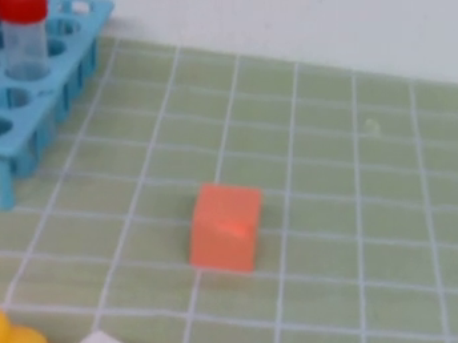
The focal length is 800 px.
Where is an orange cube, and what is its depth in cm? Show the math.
Location: (225, 226)
Opposite edges: (220, 269), (229, 187)
Apparent size = √((229 − 220)² + (269 − 187)²) = 82 px
True size ≈ 5.0 cm
Distance = focal length × true size / apparent size = 800 × 5.0 / 82 = 48.8 cm
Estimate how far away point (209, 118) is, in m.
0.613
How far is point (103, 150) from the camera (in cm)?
56.4
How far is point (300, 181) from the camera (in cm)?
56.8
